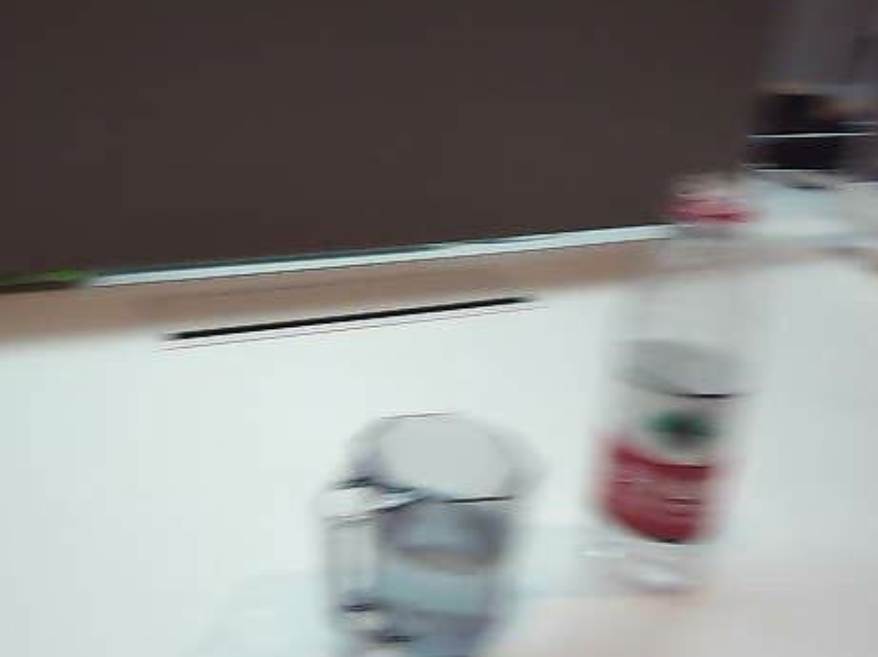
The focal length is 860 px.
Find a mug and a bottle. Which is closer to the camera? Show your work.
Mug: pixel (421, 520), depth ≈ 39.6 cm
Bottle: pixel (678, 372), depth ≈ 43.8 cm
Depths: 39.6 < 43.8
Closer: mug
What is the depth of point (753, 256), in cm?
106.9
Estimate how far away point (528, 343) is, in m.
0.799
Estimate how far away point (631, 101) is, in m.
0.983
